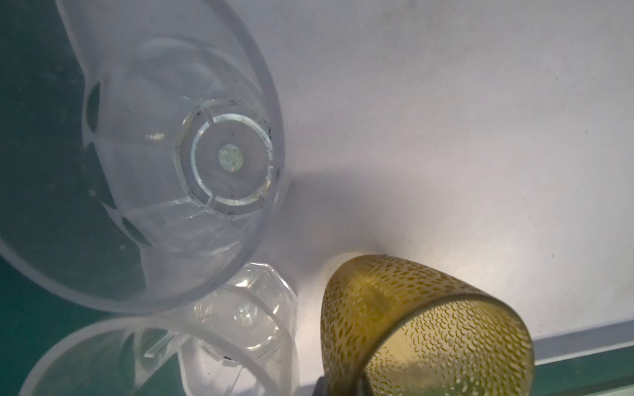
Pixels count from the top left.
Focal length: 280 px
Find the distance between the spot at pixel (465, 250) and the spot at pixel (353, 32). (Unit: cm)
Looks like 12.7 cm.
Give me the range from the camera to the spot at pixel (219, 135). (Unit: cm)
Around 15.8 cm.
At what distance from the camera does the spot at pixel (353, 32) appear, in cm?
14.9 cm, roughly.
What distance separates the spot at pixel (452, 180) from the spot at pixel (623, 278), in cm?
Around 12.3 cm.
